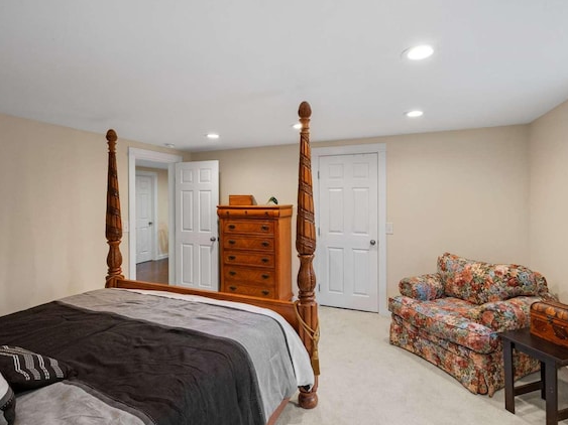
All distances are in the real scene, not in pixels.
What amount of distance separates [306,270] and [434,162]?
2.44 meters

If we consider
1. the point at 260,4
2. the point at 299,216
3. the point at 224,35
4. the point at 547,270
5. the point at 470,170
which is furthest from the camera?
the point at 470,170

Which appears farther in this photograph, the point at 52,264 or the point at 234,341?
the point at 52,264

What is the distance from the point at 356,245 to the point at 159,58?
307cm

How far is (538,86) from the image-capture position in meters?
2.25

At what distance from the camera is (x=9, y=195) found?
2.83 m

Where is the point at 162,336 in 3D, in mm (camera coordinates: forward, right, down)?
(1639, -622, 640)

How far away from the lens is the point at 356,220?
4.06 m

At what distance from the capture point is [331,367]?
8.92 ft

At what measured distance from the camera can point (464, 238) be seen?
360 cm

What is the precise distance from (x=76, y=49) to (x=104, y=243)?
8.39 ft

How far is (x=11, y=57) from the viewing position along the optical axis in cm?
173

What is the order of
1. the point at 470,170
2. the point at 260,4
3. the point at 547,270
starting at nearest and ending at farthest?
the point at 260,4 < the point at 547,270 < the point at 470,170

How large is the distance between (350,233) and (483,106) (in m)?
1.99

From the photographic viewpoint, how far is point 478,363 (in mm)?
2305

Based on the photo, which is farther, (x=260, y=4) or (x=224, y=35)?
(x=224, y=35)

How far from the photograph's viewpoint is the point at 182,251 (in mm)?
4763

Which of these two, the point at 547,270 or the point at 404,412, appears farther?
the point at 547,270

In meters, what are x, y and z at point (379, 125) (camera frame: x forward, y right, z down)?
(3.36, 1.00, -0.91)

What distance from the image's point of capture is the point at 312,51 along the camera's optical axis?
1699 millimetres

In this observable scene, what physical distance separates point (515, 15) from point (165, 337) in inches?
86.1

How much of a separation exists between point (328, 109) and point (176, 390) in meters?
2.32

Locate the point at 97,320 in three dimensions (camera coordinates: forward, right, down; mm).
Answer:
(1873, -1098, 638)
